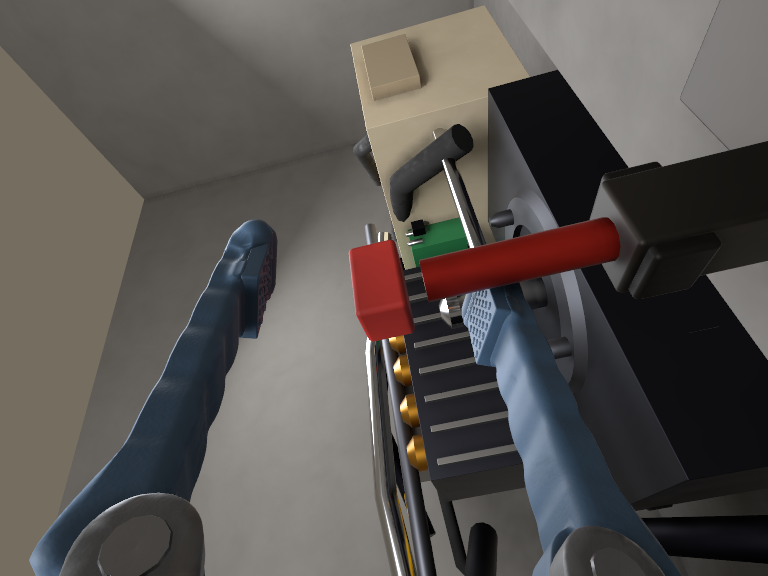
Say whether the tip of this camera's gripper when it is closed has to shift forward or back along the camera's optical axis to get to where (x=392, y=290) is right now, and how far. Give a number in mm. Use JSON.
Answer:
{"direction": "back", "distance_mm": 35}

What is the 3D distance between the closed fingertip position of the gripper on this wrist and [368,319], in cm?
3.8

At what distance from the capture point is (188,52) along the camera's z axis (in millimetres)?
2821

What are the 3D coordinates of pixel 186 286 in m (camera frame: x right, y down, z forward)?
(-1.442, -0.011, 3.064)

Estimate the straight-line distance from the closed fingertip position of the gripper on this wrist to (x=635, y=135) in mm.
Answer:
223

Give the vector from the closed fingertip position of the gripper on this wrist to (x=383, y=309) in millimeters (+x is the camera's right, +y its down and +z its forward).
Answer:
(4, 13, -37)

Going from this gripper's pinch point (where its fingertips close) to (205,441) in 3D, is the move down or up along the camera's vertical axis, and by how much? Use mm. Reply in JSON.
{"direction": "down", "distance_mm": 42}

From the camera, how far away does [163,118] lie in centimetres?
317.0

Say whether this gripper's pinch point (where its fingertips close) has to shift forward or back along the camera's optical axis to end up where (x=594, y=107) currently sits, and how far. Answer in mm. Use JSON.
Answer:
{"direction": "forward", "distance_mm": 149}

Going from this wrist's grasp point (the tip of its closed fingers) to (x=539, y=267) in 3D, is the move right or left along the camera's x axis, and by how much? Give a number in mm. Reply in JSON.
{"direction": "right", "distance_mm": 58}

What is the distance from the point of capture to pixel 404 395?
1.618 metres

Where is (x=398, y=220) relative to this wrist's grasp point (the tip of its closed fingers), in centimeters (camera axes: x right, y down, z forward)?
(6.1, -25.9, 146.8)

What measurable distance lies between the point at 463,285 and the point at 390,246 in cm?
3.0

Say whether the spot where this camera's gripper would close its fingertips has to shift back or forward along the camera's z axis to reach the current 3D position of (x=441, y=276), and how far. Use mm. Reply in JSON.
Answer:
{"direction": "back", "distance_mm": 31}

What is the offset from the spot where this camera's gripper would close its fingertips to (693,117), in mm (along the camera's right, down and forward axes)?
(170, -85, 48)

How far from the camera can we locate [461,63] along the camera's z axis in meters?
1.385

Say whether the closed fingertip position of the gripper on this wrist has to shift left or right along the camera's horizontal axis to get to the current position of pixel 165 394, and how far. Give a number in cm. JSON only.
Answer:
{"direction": "left", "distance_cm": 4.3}

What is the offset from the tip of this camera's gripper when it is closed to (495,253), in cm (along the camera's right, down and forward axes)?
(4.3, -0.6, -3.1)

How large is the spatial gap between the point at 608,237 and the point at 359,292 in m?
0.086

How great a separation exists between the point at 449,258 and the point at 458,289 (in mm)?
11
